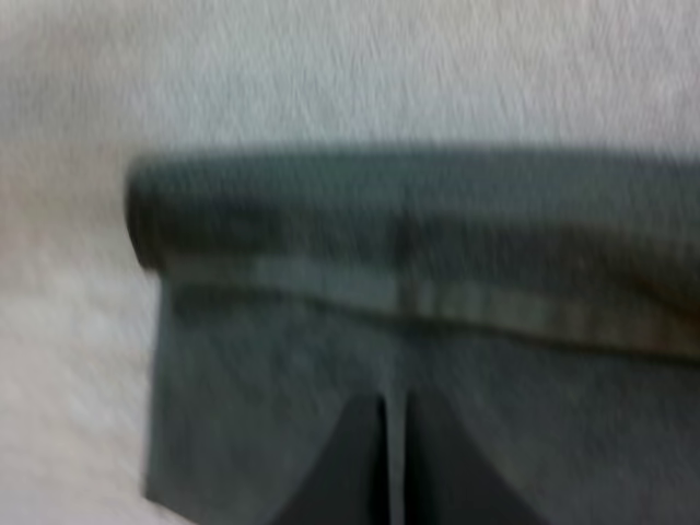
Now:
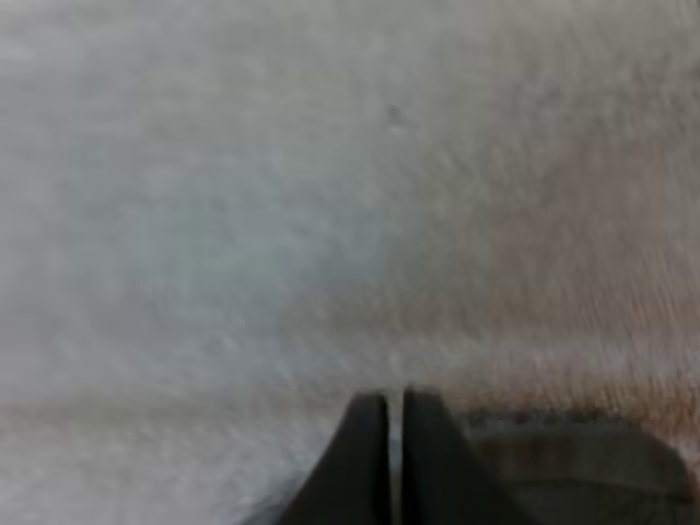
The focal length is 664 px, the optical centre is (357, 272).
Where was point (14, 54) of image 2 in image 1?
out of view
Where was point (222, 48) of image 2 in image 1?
out of view
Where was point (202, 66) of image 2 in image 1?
out of view
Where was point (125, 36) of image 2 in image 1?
out of view
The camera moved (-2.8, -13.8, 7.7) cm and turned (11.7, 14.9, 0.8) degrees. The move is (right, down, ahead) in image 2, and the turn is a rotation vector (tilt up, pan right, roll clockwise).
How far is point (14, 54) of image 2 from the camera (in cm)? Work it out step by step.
In image 1: out of view, so can't triangulate
Estimated depth ~ 30.0 cm
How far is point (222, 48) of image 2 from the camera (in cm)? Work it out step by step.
In image 1: out of view, so can't triangulate
Estimated depth ~ 27.5 cm
